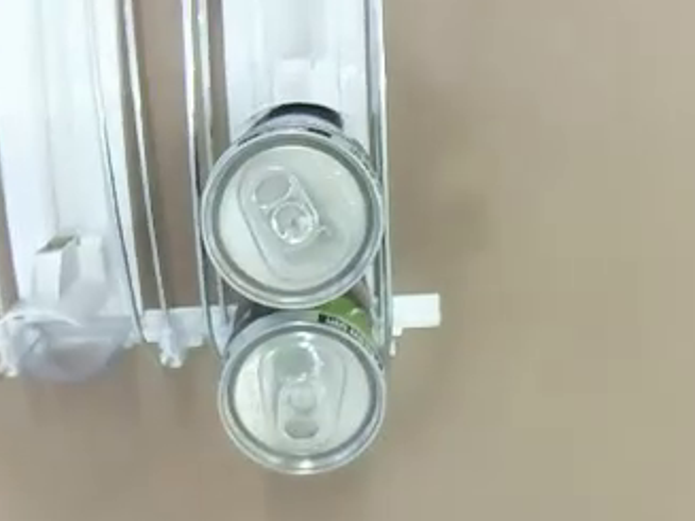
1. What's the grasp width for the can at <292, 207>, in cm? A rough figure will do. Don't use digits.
Six centimetres
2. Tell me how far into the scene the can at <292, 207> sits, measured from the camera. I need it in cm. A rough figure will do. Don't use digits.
Twenty-two centimetres
